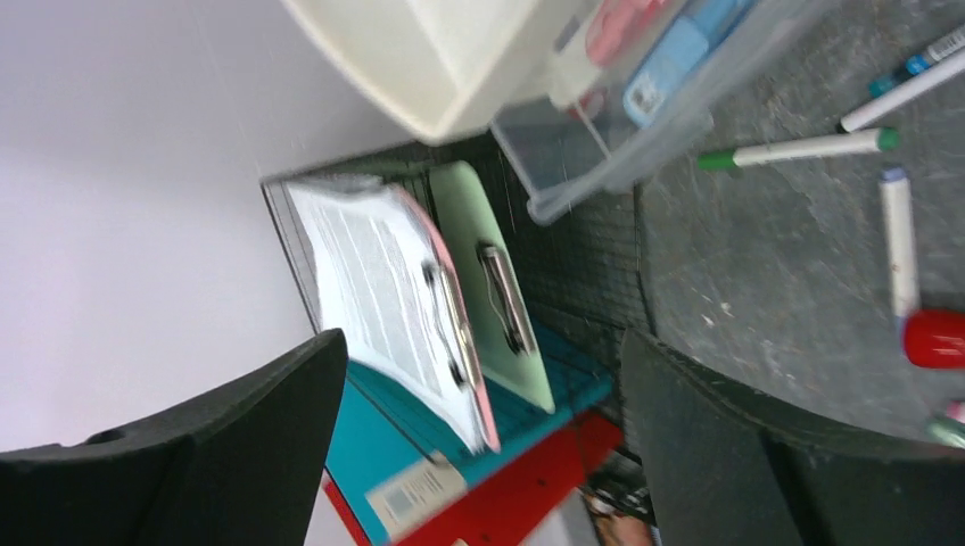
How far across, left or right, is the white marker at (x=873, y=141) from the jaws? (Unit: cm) Right 22.4 cm
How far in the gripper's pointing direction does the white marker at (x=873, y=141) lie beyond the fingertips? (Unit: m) 0.156 m
